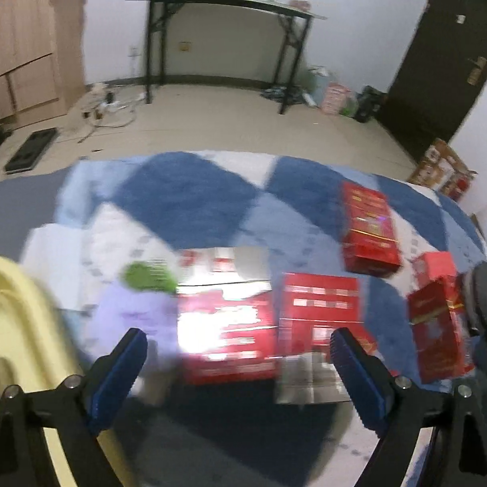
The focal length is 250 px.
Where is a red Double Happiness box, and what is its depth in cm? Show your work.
Pixel: (225, 304)
Opposite edges: (178, 317), (272, 312)
Size in the image = sqrt((272 - 178)**2 + (317 - 312)**2) = 94 px
Physical size ~ 5.5 cm
Depth = focal length * physical size / size in the image = 250 * 5.5 / 94 = 14.6 cm
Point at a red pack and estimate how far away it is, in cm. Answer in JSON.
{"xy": [370, 246], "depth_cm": 18.1}
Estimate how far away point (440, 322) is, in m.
0.14
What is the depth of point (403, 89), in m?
1.19
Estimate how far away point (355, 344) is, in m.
0.09
